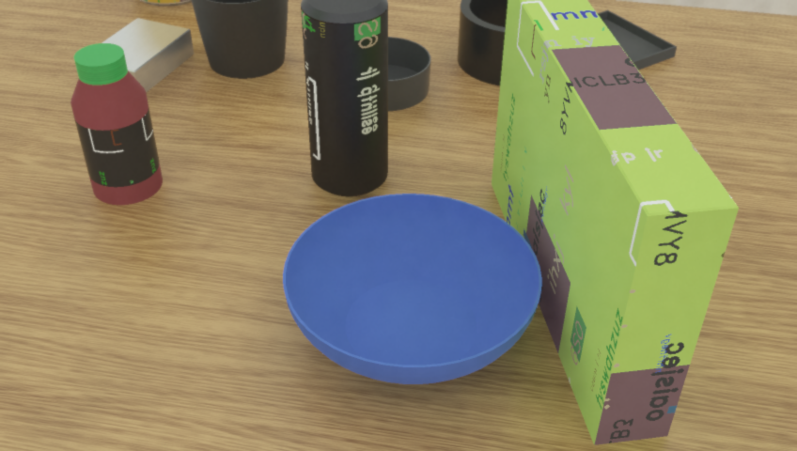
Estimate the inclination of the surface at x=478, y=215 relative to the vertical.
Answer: about 9 deg
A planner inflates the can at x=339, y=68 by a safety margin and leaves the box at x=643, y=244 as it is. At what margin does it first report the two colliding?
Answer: about 7.2 cm
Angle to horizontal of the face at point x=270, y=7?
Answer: about 86 deg
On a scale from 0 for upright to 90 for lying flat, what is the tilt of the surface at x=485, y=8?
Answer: about 0 deg
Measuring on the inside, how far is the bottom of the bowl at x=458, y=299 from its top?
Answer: about 4.1 cm
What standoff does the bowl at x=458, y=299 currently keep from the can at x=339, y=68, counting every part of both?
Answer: about 5.6 cm
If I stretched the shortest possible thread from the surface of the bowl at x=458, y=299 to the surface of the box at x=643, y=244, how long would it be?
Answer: about 0.8 cm
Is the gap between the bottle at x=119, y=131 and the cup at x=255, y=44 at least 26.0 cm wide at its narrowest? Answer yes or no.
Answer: no
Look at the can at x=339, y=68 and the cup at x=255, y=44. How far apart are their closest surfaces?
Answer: about 12.6 cm
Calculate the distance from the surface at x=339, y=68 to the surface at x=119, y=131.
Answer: about 14.6 cm
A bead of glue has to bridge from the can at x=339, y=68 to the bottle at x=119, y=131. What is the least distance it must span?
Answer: about 10.3 cm
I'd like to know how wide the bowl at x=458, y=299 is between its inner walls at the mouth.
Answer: about 13.6 cm
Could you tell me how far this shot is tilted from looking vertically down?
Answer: about 51 deg
